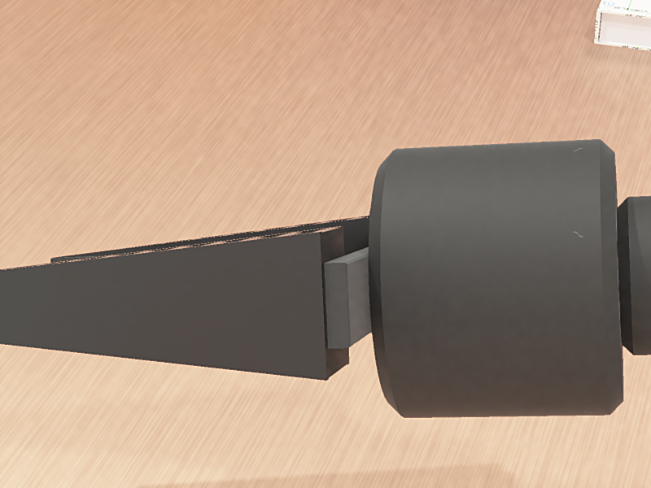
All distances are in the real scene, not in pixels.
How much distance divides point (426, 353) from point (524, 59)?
16.11 inches

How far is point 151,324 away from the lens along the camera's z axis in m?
0.398

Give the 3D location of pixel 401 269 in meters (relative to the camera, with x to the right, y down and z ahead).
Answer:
(0.019, 0.007, 0.401)

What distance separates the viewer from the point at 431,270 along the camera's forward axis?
39.9 cm

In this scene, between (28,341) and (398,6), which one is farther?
(398,6)

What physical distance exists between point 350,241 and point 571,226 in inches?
3.78

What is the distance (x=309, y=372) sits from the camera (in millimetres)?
379

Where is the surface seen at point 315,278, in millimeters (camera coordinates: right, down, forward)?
(-2, 8, 377)

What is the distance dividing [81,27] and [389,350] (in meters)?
0.460

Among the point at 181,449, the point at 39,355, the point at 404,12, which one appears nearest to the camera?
the point at 181,449

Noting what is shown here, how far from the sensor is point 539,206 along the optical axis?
39.9 centimetres

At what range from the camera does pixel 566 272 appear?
392 mm

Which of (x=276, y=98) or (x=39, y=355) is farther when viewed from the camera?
(x=276, y=98)

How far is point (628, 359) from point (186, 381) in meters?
0.163

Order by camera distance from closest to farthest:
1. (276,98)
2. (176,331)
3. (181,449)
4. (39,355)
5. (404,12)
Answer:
(176,331), (181,449), (39,355), (276,98), (404,12)

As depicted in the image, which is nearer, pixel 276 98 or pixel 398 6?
pixel 276 98

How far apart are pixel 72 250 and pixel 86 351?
0.240 m

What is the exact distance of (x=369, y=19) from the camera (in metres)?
0.827

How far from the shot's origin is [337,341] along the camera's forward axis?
0.378 m

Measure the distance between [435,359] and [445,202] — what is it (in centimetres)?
4.1

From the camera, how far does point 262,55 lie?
2.597 ft

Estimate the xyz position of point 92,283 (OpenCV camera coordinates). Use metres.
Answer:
(-0.060, 0.010, 0.405)

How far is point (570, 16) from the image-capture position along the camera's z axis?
2.724 feet
